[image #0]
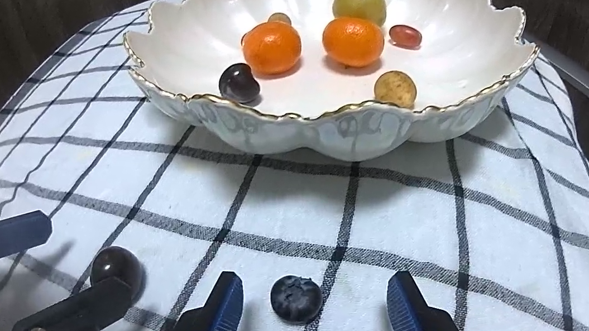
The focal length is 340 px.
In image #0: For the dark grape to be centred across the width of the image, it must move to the right.
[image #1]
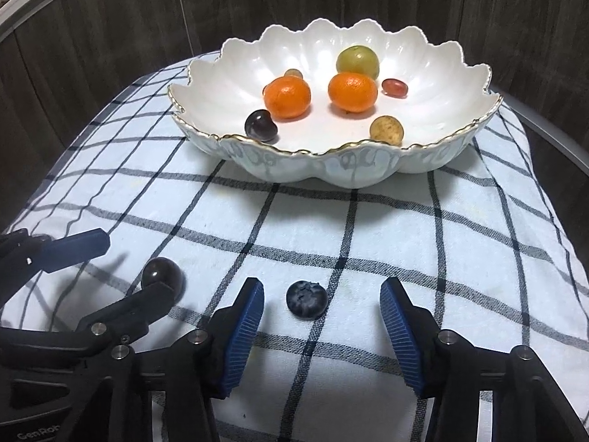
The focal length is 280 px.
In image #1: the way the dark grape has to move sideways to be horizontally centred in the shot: right.
